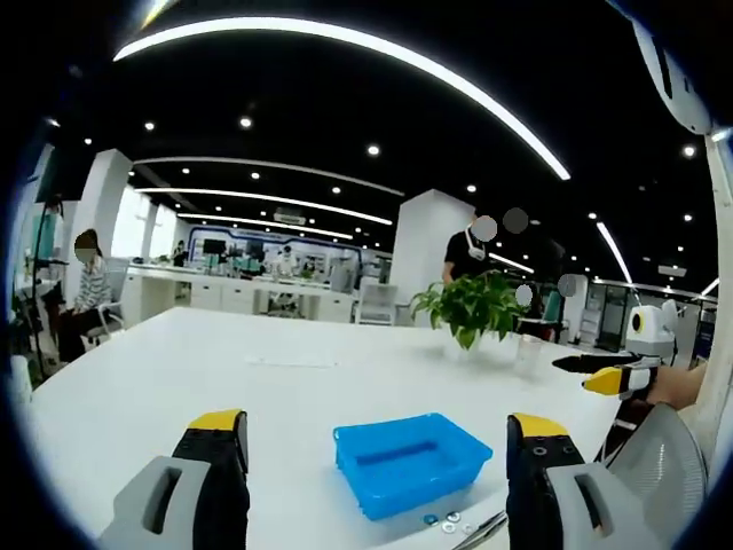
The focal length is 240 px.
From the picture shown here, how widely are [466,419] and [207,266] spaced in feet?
18.67

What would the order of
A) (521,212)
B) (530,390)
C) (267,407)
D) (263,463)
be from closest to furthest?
1. (263,463)
2. (267,407)
3. (530,390)
4. (521,212)

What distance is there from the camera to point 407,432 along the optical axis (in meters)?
0.30

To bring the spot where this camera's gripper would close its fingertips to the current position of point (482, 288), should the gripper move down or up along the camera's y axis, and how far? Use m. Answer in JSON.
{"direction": "up", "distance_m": 0.093}

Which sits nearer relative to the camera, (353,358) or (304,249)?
(353,358)

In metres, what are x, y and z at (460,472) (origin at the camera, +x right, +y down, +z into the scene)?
(0.089, 0.194, 0.208)

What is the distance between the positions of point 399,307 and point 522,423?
3.14 meters

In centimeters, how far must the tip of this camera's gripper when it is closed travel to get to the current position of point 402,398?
40.3

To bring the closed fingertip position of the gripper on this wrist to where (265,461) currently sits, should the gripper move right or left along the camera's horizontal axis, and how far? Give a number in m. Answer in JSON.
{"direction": "left", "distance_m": 0.147}

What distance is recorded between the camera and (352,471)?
0.20 metres

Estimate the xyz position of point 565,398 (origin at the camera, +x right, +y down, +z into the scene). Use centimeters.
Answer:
(52.3, 28.2, 49.5)

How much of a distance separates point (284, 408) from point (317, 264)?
5.17 meters

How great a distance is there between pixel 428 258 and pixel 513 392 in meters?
2.77

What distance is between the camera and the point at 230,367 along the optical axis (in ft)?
1.51

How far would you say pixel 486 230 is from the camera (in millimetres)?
1679

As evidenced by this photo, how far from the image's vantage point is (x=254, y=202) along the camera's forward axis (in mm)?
4711

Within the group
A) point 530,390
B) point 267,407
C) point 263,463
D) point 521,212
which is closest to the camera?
point 263,463

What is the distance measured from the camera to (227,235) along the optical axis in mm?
4976

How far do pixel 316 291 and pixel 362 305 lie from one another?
60.2 cm

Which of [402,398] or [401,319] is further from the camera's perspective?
[401,319]

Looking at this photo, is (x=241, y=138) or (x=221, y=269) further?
(x=221, y=269)

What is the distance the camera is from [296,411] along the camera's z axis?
0.36 meters

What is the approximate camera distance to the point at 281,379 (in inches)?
18.41

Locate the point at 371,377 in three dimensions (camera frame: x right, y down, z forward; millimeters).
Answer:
(-22, 195, 577)

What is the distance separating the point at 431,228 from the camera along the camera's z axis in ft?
10.44

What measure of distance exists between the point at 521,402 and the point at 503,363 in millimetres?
363

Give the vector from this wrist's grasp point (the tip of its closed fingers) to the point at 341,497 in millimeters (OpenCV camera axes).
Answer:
(-46, 160, 81)
